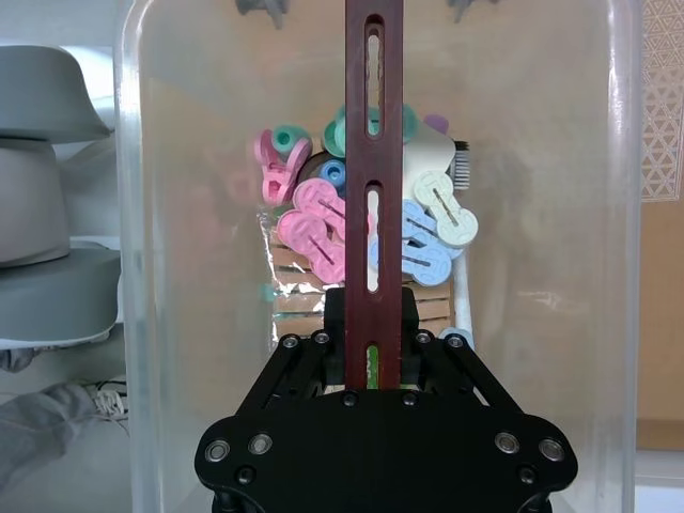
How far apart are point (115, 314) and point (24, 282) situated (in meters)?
0.10

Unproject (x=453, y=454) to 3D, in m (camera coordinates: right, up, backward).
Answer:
(0.029, -0.051, -0.107)

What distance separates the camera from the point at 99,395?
1.02 m

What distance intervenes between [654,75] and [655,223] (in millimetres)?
111

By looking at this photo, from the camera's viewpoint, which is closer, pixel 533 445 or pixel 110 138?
pixel 533 445

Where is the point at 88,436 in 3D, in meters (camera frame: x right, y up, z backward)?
(-0.699, -0.499, -1.155)

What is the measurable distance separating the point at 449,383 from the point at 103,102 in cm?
57.6

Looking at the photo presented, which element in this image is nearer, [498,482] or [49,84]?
[498,482]

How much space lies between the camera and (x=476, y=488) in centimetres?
9.9

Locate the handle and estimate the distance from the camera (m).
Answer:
(374, 160), 0.138 m

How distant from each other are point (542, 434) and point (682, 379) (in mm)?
335

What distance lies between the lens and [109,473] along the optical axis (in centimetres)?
117.5

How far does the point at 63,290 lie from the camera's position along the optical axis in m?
0.40

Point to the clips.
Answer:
(315, 229)

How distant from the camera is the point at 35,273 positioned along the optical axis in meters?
0.40

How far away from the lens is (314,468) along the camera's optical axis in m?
0.10

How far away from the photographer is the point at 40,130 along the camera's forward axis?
41.6cm

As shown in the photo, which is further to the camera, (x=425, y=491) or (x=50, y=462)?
(x=50, y=462)

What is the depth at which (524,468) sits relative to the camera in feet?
0.34
